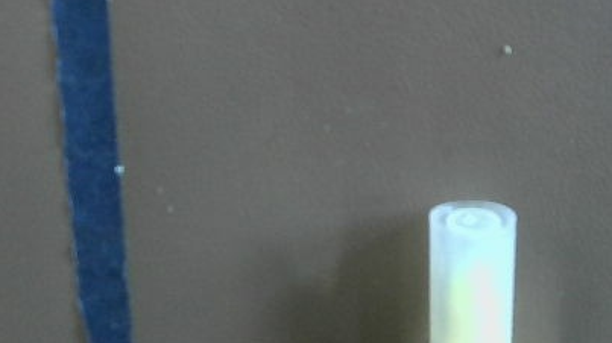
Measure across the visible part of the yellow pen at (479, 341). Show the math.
Physical size ≈ 1.6 cm
Edges: (430, 341), (511, 341)
Apparent size = 511 − 430 = 81 px
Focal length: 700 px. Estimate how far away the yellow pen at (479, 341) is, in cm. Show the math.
Depth = focal length × physical size / apparent size = 700 × 1.6 / 81 = 13.8 cm
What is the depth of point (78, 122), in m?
0.13
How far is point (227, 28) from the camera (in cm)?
12.6
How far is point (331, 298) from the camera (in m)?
0.14
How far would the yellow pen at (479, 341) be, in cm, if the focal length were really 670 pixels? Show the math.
Depth = focal length × physical size / apparent size = 670 × 1.6 / 81 = 13.2 cm
